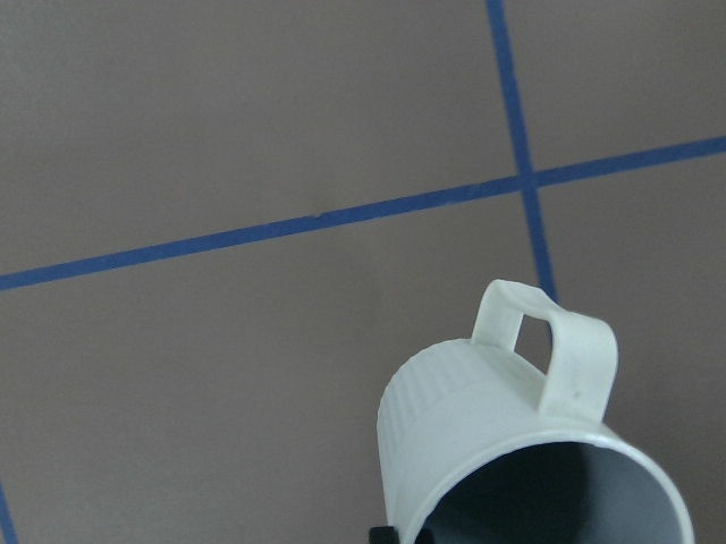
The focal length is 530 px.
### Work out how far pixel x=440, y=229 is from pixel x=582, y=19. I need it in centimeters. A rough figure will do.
Approx. 15 cm.

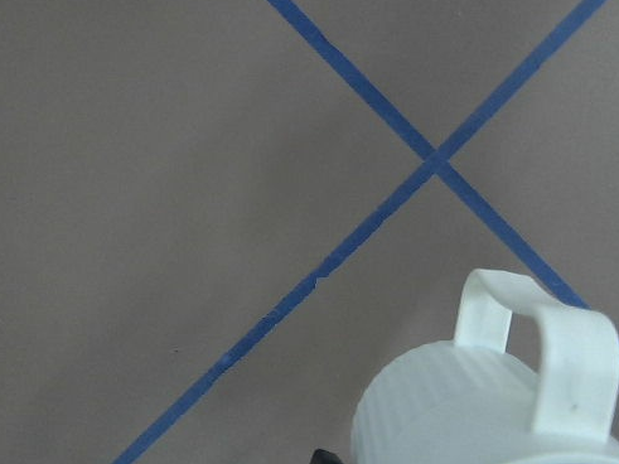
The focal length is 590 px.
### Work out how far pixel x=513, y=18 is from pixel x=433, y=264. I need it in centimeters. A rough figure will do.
Approx. 15 cm.

